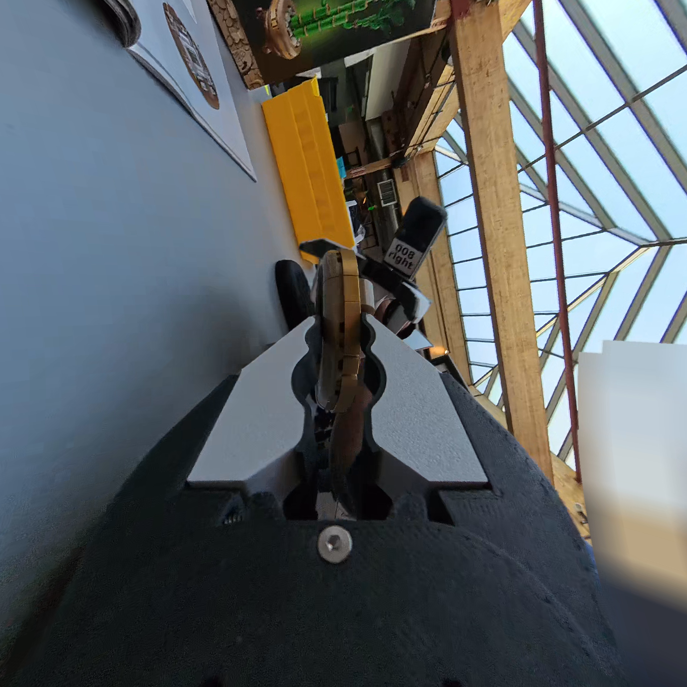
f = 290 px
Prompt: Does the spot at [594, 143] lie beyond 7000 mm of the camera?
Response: No

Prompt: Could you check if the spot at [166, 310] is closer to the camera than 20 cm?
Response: Yes

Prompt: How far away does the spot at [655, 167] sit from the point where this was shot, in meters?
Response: 4.255 m

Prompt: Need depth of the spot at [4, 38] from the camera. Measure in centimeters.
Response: 8.0 cm

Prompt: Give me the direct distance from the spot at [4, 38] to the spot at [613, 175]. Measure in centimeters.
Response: 704.5 cm

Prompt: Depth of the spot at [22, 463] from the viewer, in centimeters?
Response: 6.2 cm

